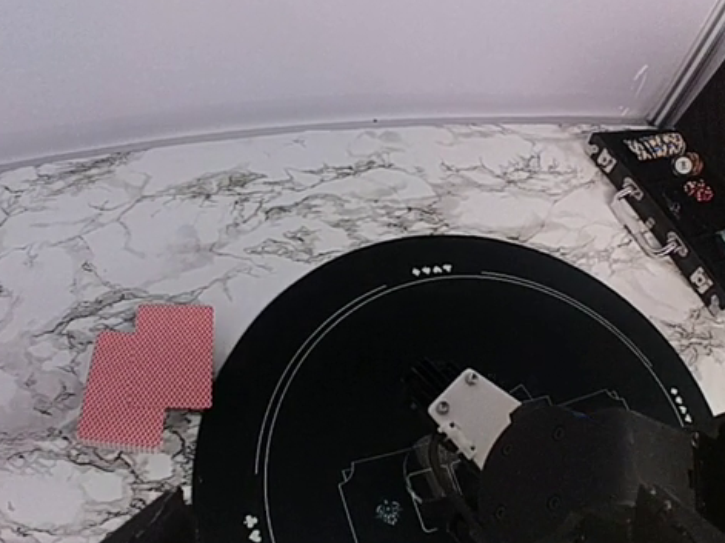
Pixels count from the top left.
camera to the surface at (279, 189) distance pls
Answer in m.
Approx. 0.519 m
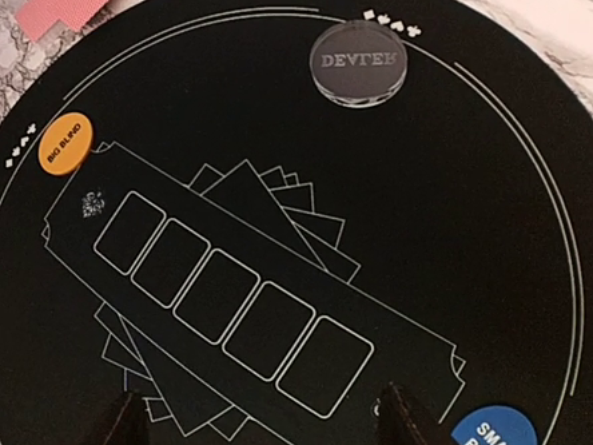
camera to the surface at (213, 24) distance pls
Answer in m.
Approx. 0.305 m
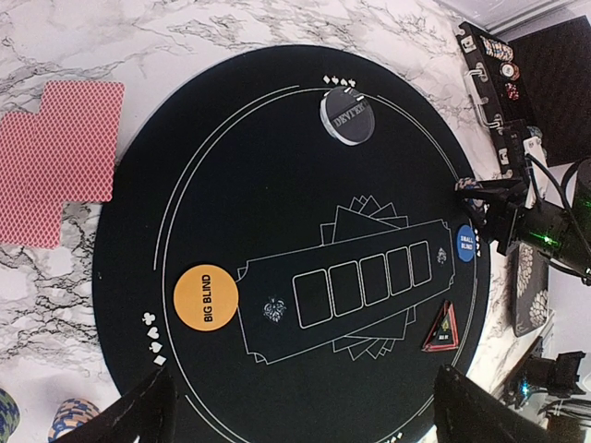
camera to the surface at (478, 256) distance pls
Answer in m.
Approx. 0.394 m
